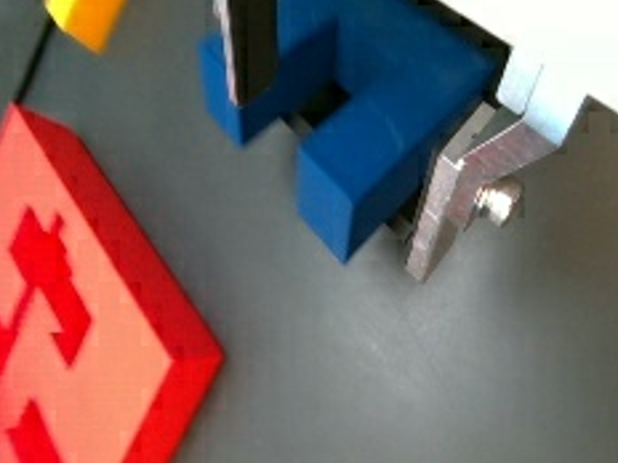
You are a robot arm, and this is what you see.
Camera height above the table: 0.24 metres.
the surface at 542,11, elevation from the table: 0.17 metres.
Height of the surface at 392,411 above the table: 0.00 metres.
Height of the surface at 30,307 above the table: 0.04 metres.
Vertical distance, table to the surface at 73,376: 0.05 metres.
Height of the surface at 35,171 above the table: 0.05 metres.
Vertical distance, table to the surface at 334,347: 0.00 metres.
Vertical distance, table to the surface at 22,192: 0.05 metres.
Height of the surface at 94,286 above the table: 0.05 metres.
